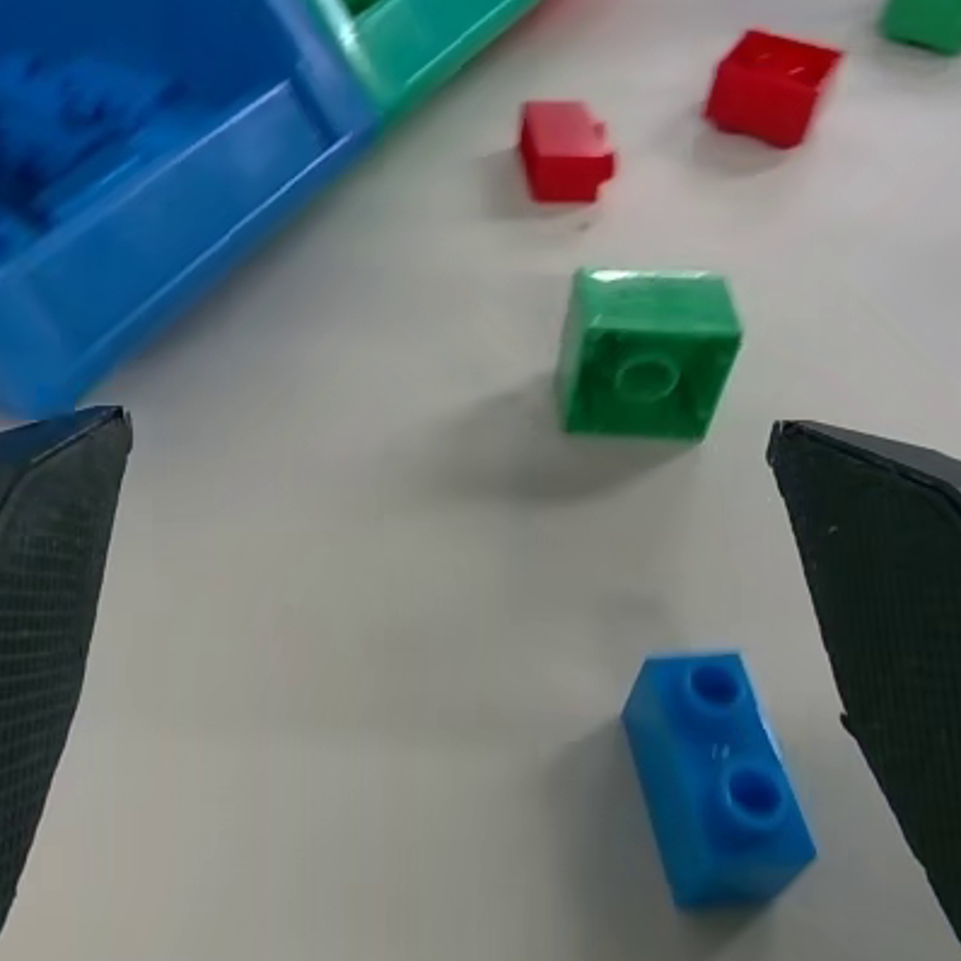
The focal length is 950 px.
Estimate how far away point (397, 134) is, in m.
0.300
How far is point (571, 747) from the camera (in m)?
0.159
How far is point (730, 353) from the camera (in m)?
0.192
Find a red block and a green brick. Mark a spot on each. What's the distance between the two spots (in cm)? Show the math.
Red block: pixel (773, 78), depth: about 28.1 cm
Green brick: pixel (650, 344), depth: about 19.3 cm
Gap in the image plane: about 10.4 cm
Depth gap = 28.1 - 19.3 = 8.8 cm
Straight-line distance = sqrt(gap in the image plane^2 + depth gap^2) = sqrt(10.4^2 + 8.8^2) = 13.6 cm
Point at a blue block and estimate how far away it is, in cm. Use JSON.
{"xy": [730, 826], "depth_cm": 12.8}
